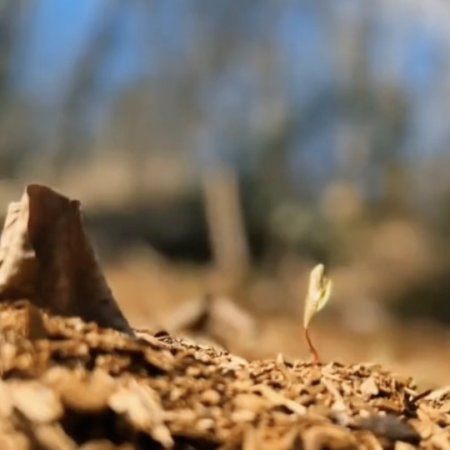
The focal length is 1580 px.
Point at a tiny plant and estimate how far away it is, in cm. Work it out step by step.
Position in the image: (316, 302)
Edge pixels: (314, 362), (321, 263)
Apparent span = sqrt((321 - 314)^2 + (362 - 263)^2) = 99 px
Real span: about 2.5 cm
Depth = focal length * real span / apparent span = 1580 * 2.5 / 99 = 39.9 cm
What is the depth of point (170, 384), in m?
0.338
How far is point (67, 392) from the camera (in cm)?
31.3
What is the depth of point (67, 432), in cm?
30.6
